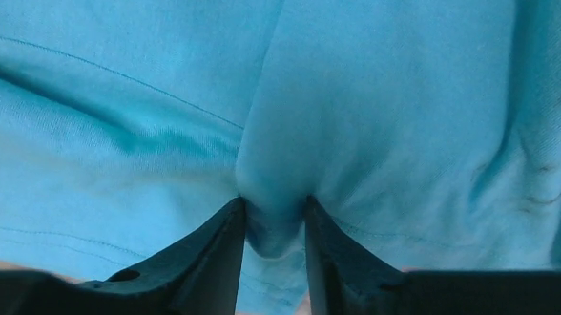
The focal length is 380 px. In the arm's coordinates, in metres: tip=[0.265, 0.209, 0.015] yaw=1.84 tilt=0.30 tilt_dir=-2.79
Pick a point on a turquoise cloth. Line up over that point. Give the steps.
Turquoise cloth: at (274, 210)
Spot straight below the gripper: (273, 207)
Error right in the image ≈ 0.001 m
Error up in the image ≈ 0.001 m
Image right, in the arm's axes = (cos(yaw), sin(yaw)) = (cos(1.84), sin(1.84)) = (-0.266, 0.964)
Image up, in the arm's axes = (-sin(yaw), cos(yaw)) = (-0.964, -0.266)
Move = error right × image right + error up × image up = 0.001 × (-0.266, 0.964) + 0.001 × (-0.964, -0.266) = (-0.001, 0.001) m
New position = tip + move = (0.265, 0.209) + (-0.001, 0.001) = (0.264, 0.210) m
Distance to move = √((-0.001)² + 0.001²) = 0.001 m
Lined up to begin with (within 0.02 m)? 0.001 < 0.02, so yes
